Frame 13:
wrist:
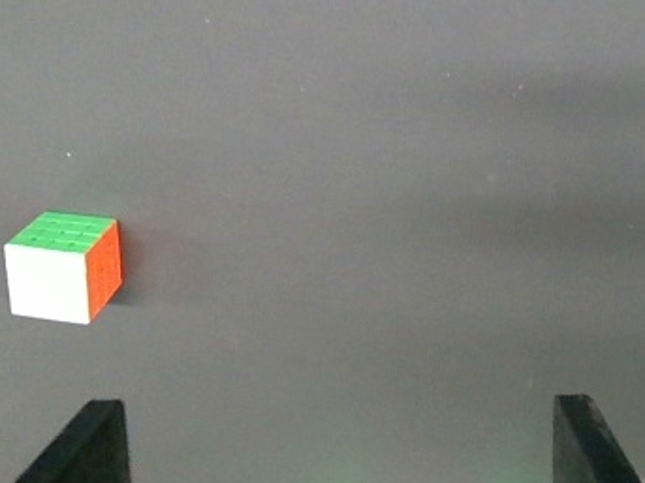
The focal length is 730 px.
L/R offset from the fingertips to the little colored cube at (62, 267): Left 23.2 centimeters.
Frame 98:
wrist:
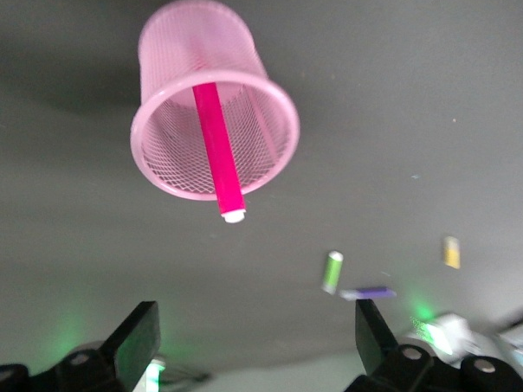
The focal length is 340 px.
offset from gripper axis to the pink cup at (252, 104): Left 0.9 centimeters, up 12.0 centimeters.
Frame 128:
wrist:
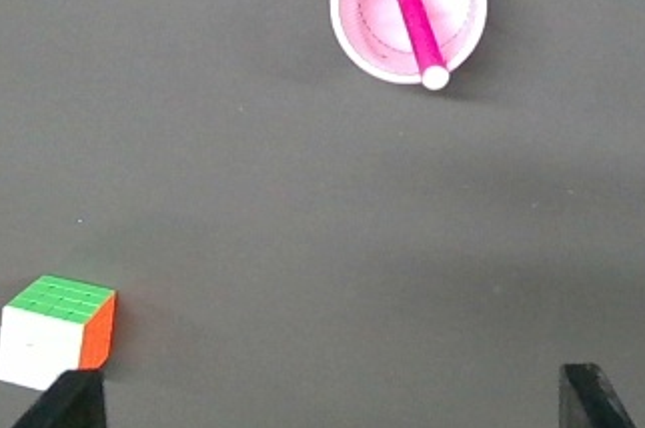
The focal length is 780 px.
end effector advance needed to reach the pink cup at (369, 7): 38.3 centimeters.
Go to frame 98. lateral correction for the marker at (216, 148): Left.
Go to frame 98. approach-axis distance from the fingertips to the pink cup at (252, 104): 8.4 centimeters.
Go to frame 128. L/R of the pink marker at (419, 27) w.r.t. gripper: Right.
